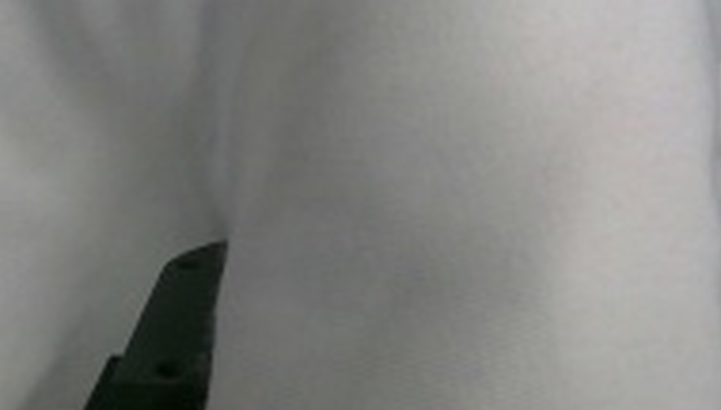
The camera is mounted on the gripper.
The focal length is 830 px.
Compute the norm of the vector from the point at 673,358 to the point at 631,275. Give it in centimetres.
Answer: 0.7 cm
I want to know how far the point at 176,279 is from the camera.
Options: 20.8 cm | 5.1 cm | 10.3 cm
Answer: 10.3 cm
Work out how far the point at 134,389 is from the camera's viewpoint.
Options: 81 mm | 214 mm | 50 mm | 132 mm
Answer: 81 mm
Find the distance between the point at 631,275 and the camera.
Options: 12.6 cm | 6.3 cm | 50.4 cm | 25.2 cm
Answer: 6.3 cm
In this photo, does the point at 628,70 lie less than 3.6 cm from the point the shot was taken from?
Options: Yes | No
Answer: No
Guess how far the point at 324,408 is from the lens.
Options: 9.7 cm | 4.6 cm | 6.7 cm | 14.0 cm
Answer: 6.7 cm
